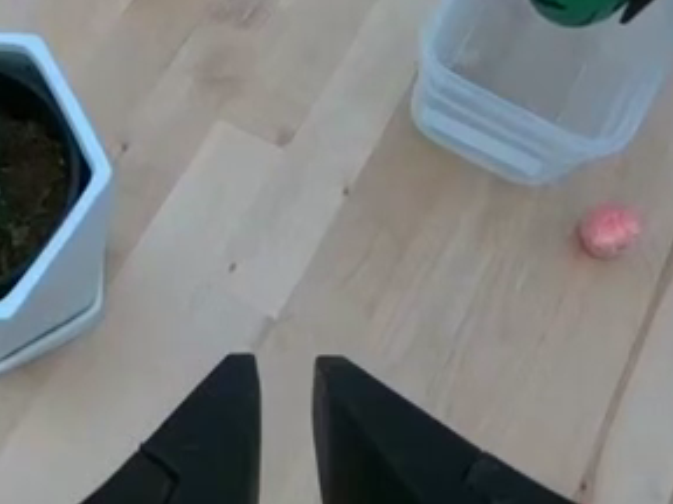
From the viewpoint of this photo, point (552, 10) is 451 millimetres away.
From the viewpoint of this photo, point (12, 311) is 271 millimetres away.
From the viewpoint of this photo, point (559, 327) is 460 millimetres away.
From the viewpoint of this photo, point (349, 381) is 97 millimetres away.
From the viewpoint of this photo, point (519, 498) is 68 millimetres away.
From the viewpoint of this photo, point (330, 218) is 459 millimetres away.
